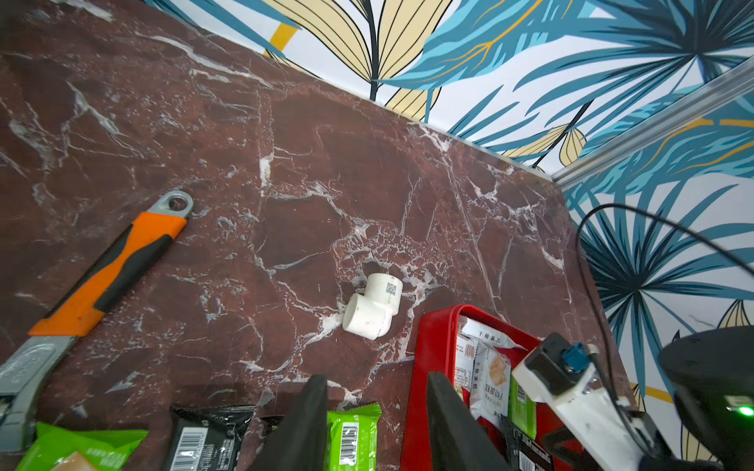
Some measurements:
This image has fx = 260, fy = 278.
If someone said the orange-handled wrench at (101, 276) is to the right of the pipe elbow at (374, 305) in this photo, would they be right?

no

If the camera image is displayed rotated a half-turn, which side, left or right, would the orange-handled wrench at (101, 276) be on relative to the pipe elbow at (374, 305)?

right

